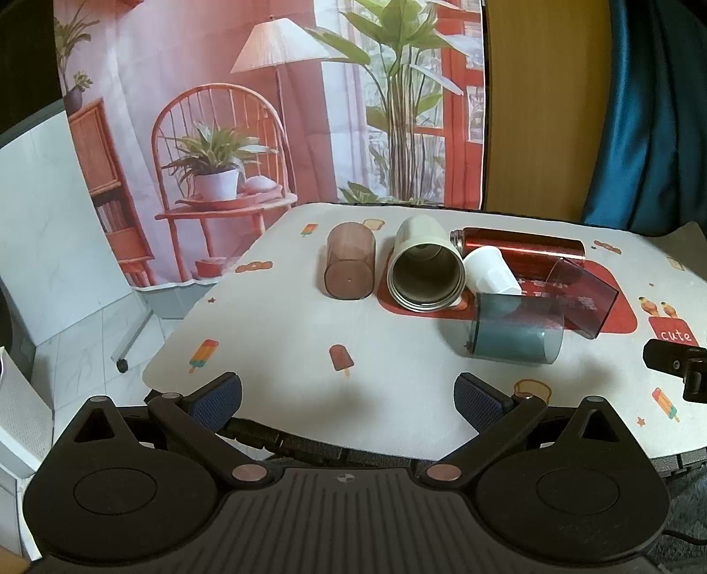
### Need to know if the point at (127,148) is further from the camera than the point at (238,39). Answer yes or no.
Yes.

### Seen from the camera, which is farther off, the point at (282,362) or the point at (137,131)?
The point at (137,131).

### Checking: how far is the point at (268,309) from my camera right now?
16.8 inches.

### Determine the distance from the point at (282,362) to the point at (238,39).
29.5 inches.

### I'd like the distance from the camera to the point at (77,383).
39.2 inches.

